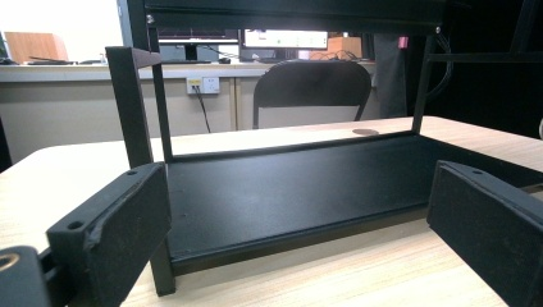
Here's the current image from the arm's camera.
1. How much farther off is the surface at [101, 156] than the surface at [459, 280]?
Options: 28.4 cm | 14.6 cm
28.4 cm
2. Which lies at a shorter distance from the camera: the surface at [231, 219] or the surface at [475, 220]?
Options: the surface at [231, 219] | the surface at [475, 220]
the surface at [475, 220]
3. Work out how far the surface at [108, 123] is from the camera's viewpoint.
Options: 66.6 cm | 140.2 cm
140.2 cm
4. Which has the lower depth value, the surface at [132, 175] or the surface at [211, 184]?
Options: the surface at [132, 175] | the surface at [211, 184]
the surface at [132, 175]
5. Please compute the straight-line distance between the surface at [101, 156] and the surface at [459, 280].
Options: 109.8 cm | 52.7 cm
52.7 cm
